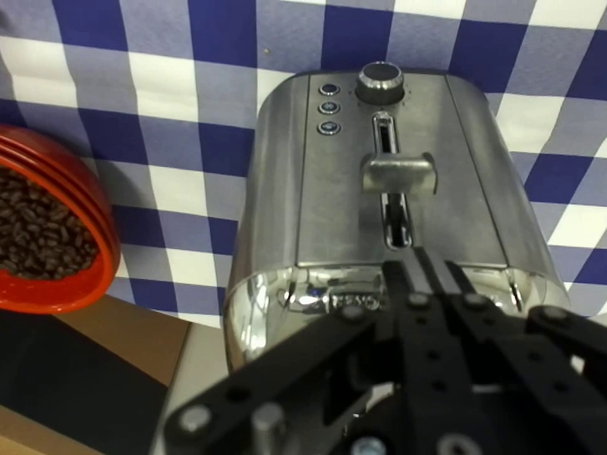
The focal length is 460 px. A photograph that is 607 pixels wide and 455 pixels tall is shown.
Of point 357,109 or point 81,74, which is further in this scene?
point 81,74

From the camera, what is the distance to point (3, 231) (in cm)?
35.9

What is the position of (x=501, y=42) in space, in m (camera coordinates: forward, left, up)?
(0.272, -0.118, 0.111)

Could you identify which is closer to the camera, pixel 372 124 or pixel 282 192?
pixel 282 192

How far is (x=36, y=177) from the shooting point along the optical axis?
27.8cm

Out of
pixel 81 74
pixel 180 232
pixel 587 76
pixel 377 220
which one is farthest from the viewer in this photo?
pixel 180 232

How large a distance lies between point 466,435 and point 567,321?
0.059 m

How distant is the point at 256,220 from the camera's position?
0.702 feet

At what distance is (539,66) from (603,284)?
0.224 metres

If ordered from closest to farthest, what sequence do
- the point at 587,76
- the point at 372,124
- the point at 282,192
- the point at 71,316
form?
the point at 282,192 < the point at 372,124 < the point at 587,76 < the point at 71,316

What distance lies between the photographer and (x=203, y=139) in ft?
1.093

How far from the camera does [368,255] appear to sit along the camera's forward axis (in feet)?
0.582

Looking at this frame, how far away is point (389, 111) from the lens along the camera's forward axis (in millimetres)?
241

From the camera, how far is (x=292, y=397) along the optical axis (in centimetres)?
9.5

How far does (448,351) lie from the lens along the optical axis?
97mm

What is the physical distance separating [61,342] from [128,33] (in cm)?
59.4

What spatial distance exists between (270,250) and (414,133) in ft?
0.313

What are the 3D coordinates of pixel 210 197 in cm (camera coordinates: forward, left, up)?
(36.5, 7.2, 2.3)

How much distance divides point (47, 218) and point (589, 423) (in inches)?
14.19

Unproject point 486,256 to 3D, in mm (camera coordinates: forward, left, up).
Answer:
(173, -70, -11)

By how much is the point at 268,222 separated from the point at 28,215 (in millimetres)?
229

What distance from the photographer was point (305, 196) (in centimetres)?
20.5
